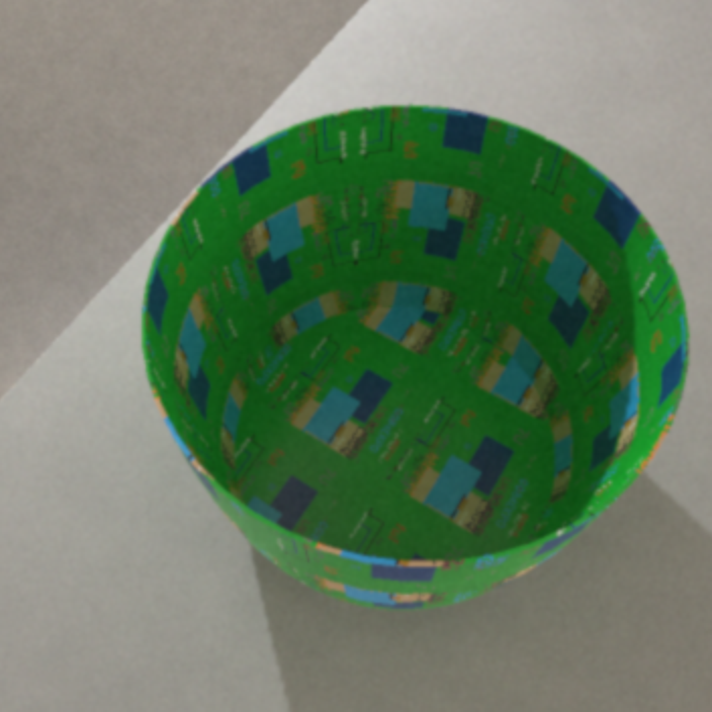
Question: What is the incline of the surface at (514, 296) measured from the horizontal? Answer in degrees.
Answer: about 82°

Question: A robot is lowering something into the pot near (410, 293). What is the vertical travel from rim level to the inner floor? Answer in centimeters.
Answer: about 14.8 cm

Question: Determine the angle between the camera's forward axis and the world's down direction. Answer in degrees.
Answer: about 29°

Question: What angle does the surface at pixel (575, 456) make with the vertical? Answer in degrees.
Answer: about 10°

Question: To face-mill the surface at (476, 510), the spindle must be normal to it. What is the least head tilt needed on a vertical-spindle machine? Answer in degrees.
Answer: about 0°

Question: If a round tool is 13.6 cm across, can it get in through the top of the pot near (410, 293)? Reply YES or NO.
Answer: YES

